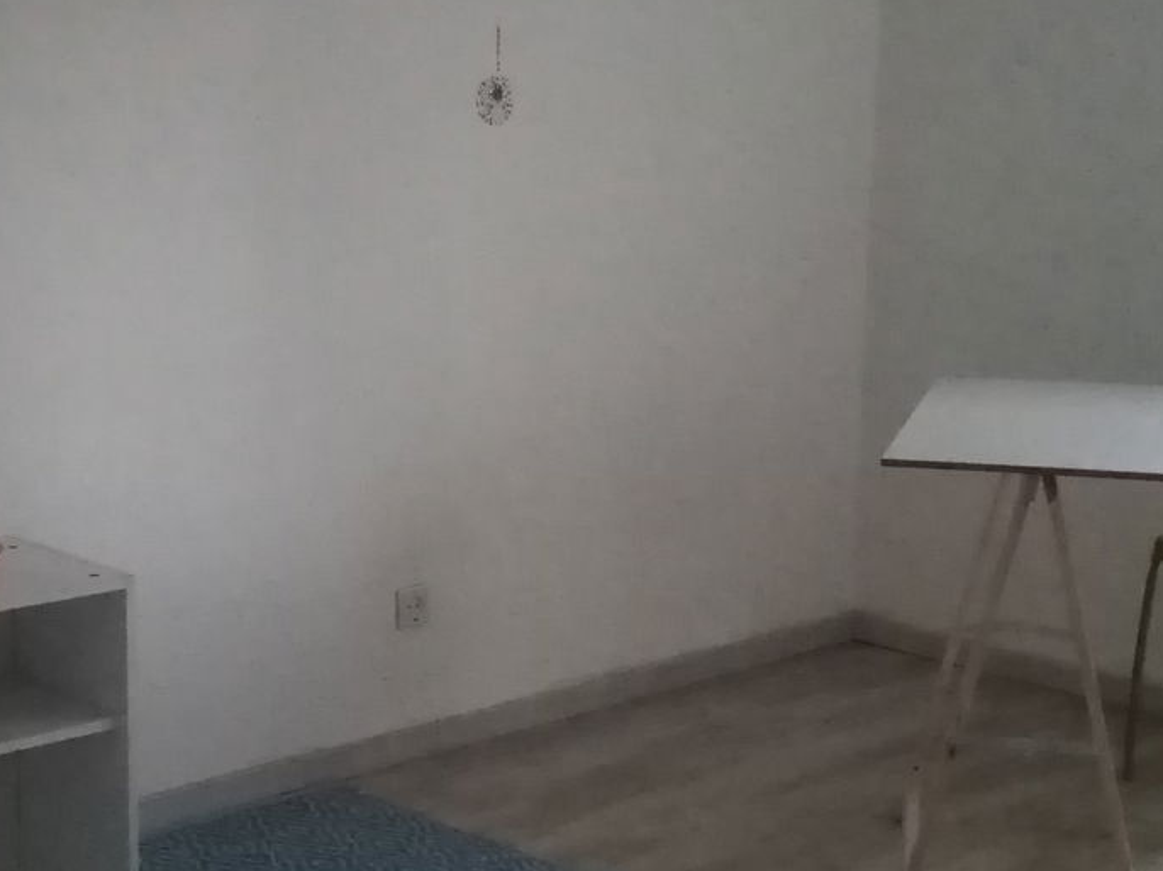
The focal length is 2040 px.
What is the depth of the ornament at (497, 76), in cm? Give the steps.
Edge pixels: (497, 24), (497, 127)
Physical size ≈ 18.9 cm
Apparent size = 127 - 24 = 103 px
Distance = focal length * physical size / apparent size = 2040 * 18.9 / 103 = 374.3 cm
